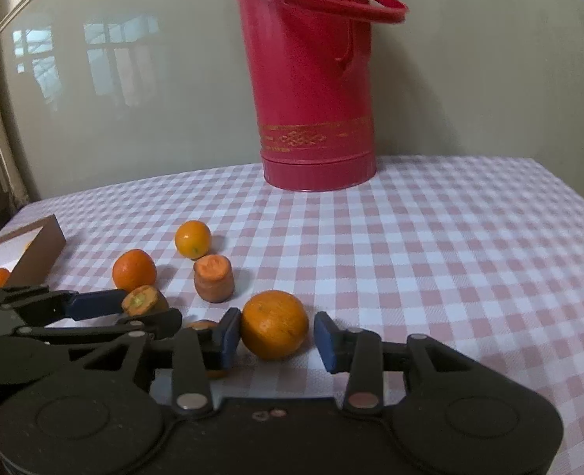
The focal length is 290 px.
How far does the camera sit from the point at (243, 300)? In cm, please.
20.3 cm
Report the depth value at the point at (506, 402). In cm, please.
4.6 cm
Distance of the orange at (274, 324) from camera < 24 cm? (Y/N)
Y
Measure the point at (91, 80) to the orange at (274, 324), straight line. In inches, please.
23.5 in
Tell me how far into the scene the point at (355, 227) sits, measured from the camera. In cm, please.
26.6 cm
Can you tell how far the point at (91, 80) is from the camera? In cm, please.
41.8 cm
